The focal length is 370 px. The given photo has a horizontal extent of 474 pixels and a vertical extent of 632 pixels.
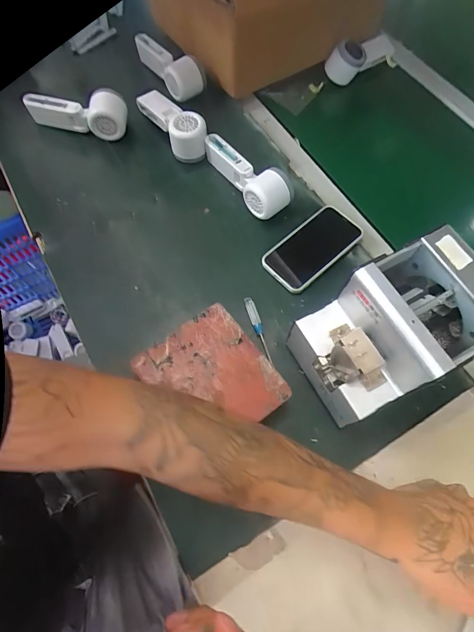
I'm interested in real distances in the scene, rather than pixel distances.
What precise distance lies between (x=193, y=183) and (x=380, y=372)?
0.406 meters

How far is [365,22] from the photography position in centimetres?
66.5

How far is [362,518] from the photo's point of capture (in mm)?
298

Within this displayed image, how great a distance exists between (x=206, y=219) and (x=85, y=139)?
0.272 m

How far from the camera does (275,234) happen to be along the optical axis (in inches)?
20.85

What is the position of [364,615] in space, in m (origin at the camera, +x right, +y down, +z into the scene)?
(0.126, 0.297, 0.366)

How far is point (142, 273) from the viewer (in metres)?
0.521

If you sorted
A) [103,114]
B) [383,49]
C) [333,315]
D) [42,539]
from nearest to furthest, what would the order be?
1. [333,315]
2. [42,539]
3. [103,114]
4. [383,49]

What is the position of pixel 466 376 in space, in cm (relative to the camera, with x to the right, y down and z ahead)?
(28.7, 7.5, 46.2)

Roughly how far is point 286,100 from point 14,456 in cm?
69.8

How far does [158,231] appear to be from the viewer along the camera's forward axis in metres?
0.561

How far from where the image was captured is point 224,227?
54.3 centimetres

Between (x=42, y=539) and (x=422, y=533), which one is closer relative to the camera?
(x=422, y=533)

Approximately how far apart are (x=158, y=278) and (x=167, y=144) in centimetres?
25.6

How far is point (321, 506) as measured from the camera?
0.295m

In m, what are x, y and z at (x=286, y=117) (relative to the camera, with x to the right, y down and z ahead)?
(0.092, -0.371, 0.688)

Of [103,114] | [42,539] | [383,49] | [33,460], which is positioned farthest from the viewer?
[383,49]

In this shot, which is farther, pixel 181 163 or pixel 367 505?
pixel 181 163

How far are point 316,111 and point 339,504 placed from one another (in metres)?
0.695

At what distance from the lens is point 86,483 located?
516mm

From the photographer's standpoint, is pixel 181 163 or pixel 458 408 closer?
pixel 458 408

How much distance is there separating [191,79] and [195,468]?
636mm

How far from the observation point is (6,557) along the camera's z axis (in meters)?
0.429
